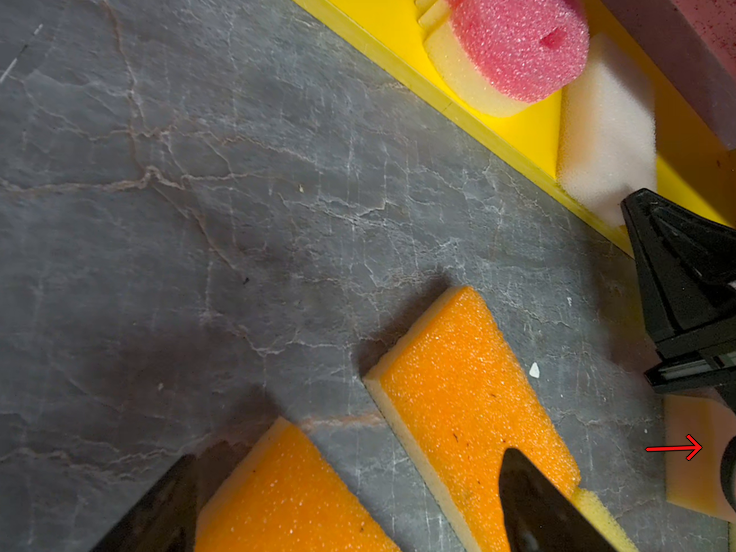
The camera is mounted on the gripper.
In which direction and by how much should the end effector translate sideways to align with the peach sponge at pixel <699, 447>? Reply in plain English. The left/right displacement of the peach sponge at pixel <699, 447> relative to the tool tip is 24.9 centimeters to the right.
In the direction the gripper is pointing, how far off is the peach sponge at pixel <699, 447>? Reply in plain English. Measured along the approach axis, the fingertips are short of the peach sponge at pixel <699, 447> by 12.0 centimeters.
